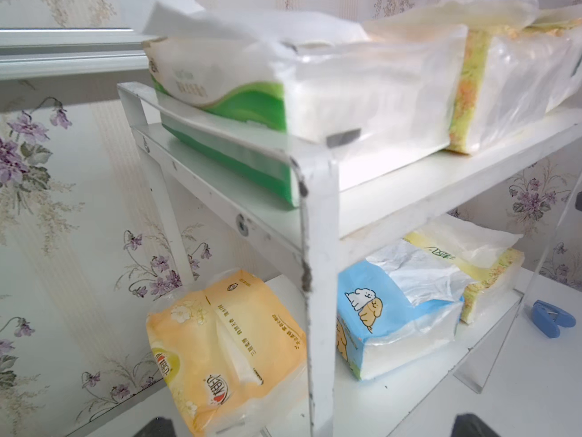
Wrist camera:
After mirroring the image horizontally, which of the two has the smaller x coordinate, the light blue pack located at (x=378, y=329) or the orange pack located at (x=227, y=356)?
The light blue pack.
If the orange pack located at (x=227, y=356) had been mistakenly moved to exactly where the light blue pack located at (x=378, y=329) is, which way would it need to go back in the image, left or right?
Left.
